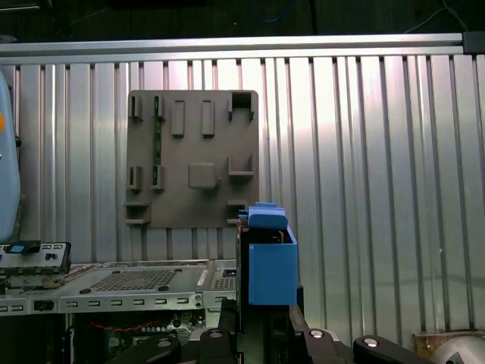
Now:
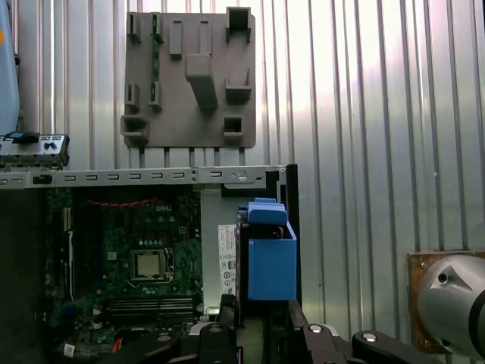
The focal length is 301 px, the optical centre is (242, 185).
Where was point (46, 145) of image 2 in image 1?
[47, 256]
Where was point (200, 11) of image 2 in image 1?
[202, 88]
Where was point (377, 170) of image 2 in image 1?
[381, 248]
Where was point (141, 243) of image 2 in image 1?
[143, 328]
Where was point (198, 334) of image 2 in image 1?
on the gripper
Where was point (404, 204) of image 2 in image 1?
[409, 282]
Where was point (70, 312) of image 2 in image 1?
out of view
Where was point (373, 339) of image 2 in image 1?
on the gripper
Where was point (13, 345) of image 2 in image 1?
out of view
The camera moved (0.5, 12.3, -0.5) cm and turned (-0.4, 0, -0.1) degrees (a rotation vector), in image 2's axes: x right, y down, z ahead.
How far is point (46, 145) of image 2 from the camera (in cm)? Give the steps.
In image 1: (47, 256)
Lens distortion: small
Corrected for the turn = (47, 256) rotated by (0.4, 0, 0.1) degrees = (47, 253)
Parallax in y = 253 - 145 = 108 px
Pixels from centre = 253 - 185 = 68 px
Depth = (focal length × move down - pixels from centre × move ahead) / parallax = (301 × 12.3 - 68 × (-0.5)) / 108 = (3702.3 - (-34)) / 108 = 3736.3 / 108 = 34.6 cm
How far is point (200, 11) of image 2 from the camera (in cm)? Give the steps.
In image 1: (202, 88)
Lens distortion: small
Corrected for the turn = (202, 88) rotated by (0.4, 0, 0.1) degrees = (202, 86)
Parallax in y = 86 - 11 = 75 px
Pixels from centre = 86 - 185 = -99 px
Depth = (focal length × move down - pixels from centre × move ahead) / parallax = (301 × 12.3 - (-99) × (-0.5)) / 75 = (3702.3 - 49.5) / 75 = 3652.8 / 75 = 48.7 cm
